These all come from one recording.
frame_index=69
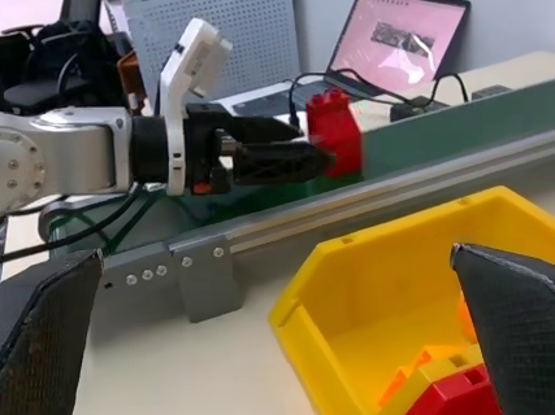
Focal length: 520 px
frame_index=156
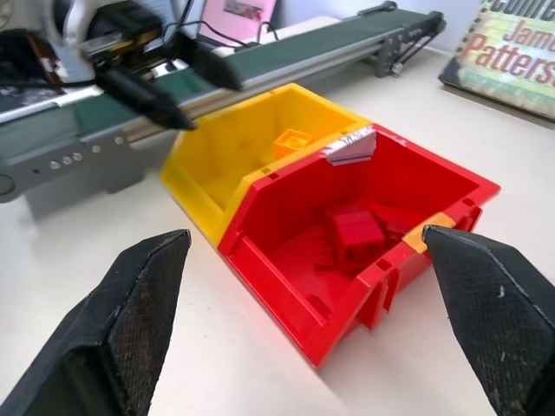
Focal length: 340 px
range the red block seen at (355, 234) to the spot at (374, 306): 63 millimeters
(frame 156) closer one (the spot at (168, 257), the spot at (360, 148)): the spot at (168, 257)
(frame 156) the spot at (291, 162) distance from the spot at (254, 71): 218 millimeters
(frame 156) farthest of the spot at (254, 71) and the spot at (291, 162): the spot at (254, 71)
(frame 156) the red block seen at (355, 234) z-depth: 270 millimeters
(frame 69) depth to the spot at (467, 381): 231 millimeters
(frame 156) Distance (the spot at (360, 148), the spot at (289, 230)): 98 millimeters
